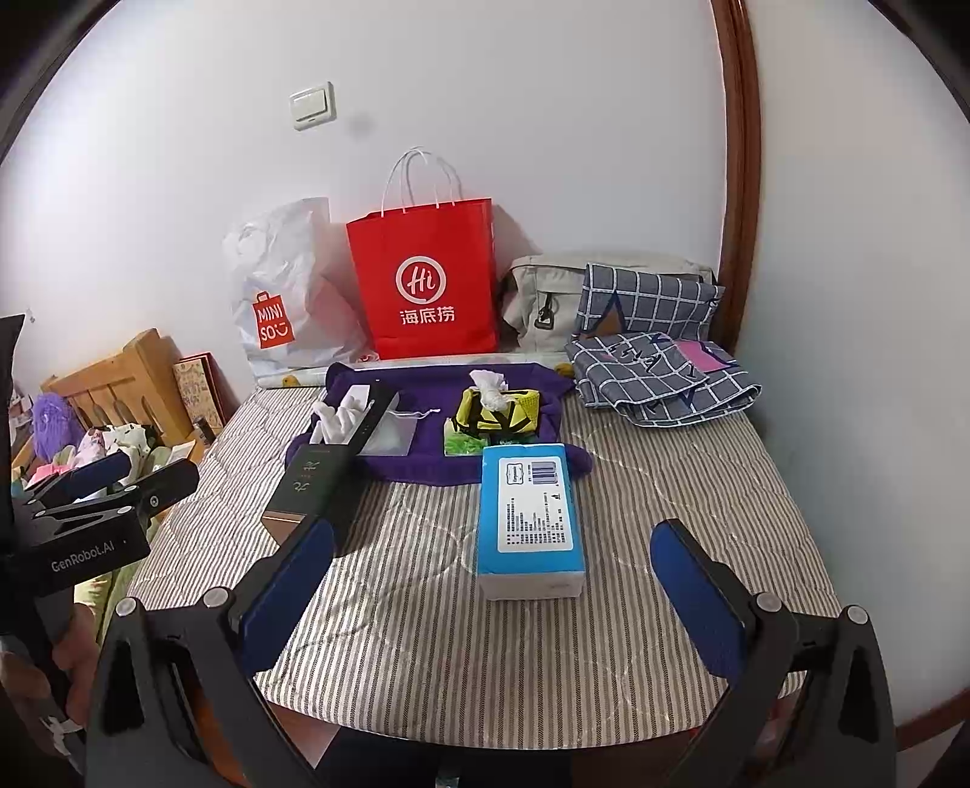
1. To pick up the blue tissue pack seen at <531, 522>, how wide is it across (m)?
0.089
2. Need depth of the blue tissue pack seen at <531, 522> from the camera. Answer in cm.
32.1
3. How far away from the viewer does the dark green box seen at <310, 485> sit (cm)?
36.3
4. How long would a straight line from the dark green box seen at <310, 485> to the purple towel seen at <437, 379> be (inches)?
11.2
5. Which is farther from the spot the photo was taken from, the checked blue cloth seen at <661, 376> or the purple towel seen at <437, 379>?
purple towel
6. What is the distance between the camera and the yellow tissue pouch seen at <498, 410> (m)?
0.451
